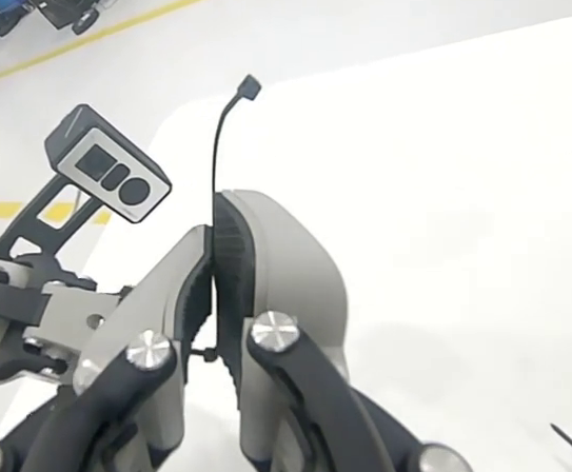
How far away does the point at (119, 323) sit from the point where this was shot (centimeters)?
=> Depth: 9.1 centimeters.
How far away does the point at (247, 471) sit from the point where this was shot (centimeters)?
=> Depth: 33.2 centimeters.
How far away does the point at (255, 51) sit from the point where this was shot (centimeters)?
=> Depth: 202.2 centimeters.
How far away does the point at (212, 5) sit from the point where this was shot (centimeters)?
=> Depth: 247.5 centimeters.
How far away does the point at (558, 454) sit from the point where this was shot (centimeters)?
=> Depth: 27.5 centimeters.
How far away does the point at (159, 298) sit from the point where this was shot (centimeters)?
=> Depth: 9.7 centimeters.
